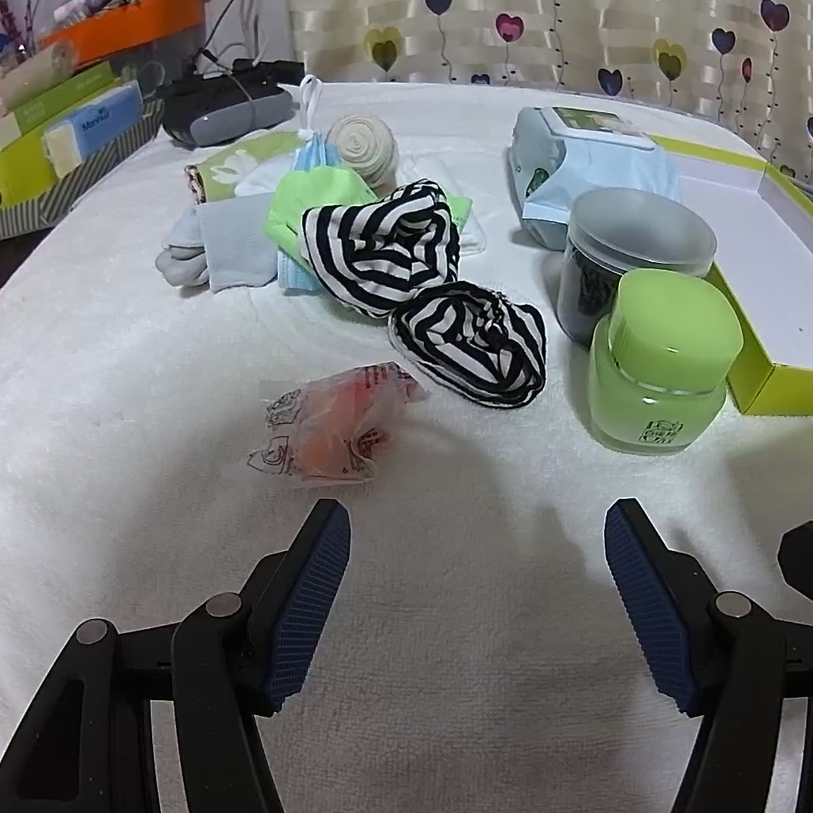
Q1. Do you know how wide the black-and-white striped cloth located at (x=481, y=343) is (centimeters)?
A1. around 4.3 cm

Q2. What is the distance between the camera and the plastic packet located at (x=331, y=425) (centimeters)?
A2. around 15.4 cm

